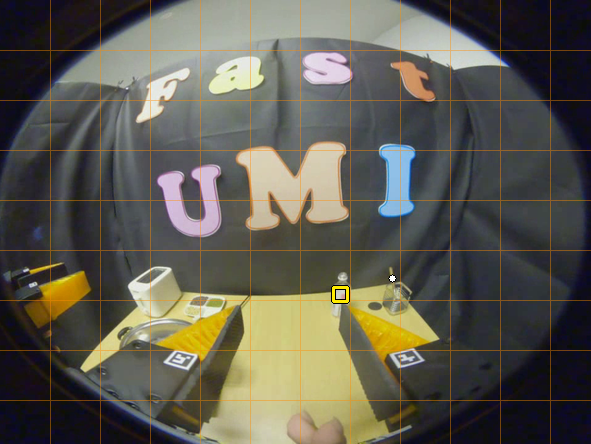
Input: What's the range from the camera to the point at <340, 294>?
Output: around 0.589 m
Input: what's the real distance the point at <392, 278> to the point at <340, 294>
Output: around 0.219 m
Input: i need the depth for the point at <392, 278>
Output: around 0.638 m
